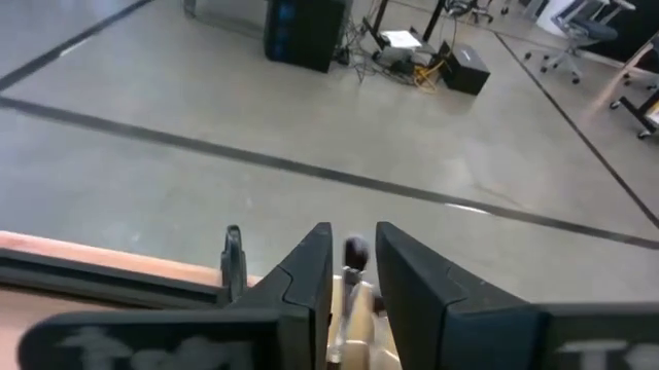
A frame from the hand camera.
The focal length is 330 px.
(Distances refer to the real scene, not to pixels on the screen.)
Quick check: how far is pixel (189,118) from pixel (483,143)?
approx. 184 cm
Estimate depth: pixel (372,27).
approx. 301 cm
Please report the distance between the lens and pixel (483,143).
approx. 226 cm
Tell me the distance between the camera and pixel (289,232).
approx. 137 cm
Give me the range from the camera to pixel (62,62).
approx. 178 cm
